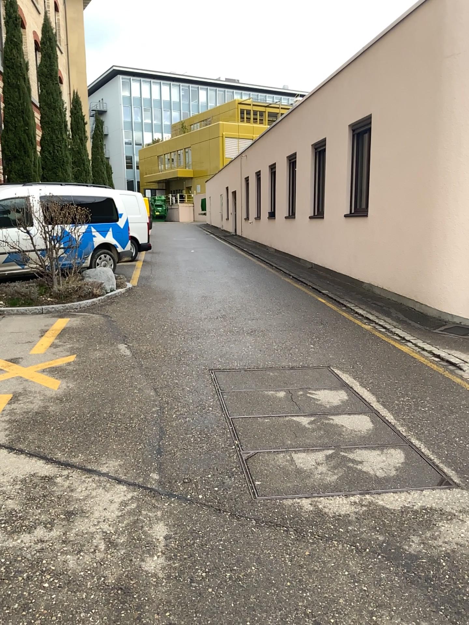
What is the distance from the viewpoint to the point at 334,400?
4250 mm

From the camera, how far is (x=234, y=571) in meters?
2.22

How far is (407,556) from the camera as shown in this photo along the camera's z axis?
2361mm

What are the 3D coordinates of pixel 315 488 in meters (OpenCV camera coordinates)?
(0.46, 1.03, 2.93)

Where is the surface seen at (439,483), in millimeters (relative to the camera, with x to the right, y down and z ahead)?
(1191, 1027, 3006)

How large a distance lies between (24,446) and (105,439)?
1.64 feet

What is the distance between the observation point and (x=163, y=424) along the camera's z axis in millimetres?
3721

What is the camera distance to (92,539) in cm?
241

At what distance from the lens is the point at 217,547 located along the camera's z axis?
2385 mm

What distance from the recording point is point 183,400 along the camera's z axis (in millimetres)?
4188

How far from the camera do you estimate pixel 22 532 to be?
244cm

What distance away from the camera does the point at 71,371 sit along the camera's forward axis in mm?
4770

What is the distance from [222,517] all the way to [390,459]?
49.2 inches

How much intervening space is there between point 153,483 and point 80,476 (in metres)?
0.43

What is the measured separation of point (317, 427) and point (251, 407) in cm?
58

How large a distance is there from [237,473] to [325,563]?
0.87 meters

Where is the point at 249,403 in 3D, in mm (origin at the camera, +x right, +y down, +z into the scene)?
(126, 784, 4195)
